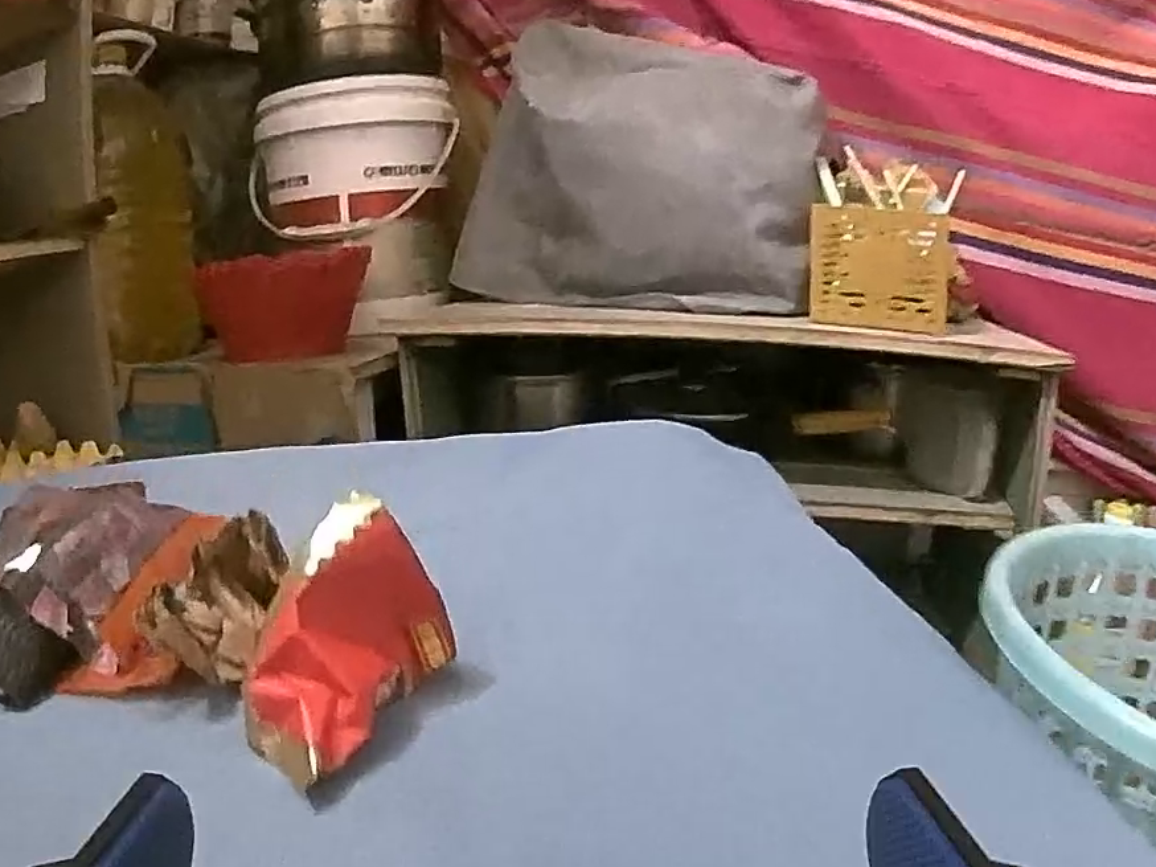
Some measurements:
- what depth is the red wrapper seen at (x=357, y=633) at
Use centimeters. Round it.
- 26 centimetres
- Figure out the length of the red wrapper seen at (x=357, y=633). Use centimeters. Round it.
- 8 centimetres
